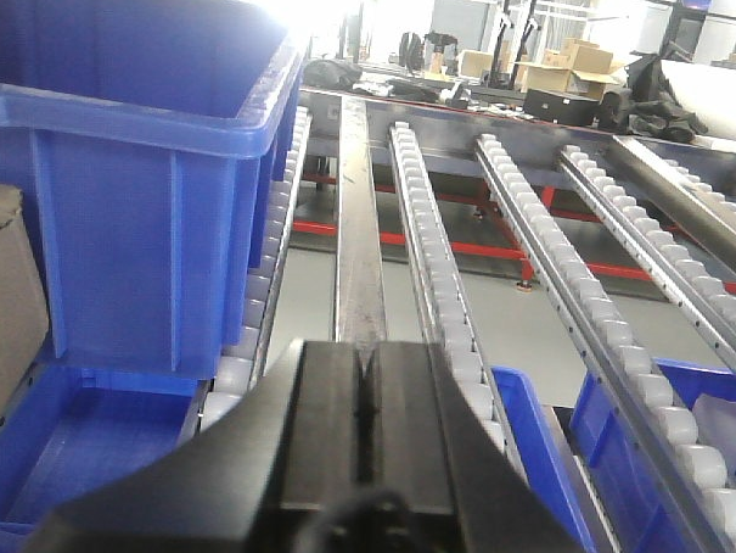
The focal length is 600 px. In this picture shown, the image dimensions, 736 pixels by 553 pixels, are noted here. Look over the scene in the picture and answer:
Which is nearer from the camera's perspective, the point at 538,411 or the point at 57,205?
the point at 57,205

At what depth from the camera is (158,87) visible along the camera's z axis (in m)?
0.67

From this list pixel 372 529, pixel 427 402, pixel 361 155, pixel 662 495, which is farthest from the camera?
pixel 361 155

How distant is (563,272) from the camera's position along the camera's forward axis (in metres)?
0.65

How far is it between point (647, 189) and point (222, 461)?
3.117 ft

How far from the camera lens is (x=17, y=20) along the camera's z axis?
635 millimetres

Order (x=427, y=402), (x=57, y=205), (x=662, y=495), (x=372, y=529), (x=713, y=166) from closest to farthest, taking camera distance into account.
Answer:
1. (x=372, y=529)
2. (x=427, y=402)
3. (x=57, y=205)
4. (x=662, y=495)
5. (x=713, y=166)

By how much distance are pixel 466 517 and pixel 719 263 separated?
2.775ft

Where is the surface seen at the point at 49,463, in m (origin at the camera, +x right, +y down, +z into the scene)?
(-0.519, 0.304, 0.990)

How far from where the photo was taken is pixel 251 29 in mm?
663

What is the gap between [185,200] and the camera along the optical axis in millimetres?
321

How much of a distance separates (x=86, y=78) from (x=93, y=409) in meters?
0.66

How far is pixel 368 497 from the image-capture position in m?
0.08

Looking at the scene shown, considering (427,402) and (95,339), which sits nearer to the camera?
(427,402)

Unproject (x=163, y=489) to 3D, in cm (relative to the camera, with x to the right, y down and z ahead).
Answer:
(-2.3, 2.4, 6.9)

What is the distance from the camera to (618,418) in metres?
0.50

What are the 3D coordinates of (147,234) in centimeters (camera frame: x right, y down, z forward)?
(-12.0, -2.3, 32.7)

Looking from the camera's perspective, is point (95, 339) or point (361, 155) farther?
point (361, 155)

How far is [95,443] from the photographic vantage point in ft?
3.38

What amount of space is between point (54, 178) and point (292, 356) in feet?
0.84

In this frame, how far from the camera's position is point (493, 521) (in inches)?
2.76

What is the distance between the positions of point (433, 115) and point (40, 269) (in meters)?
0.81

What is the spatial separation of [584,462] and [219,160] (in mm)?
931
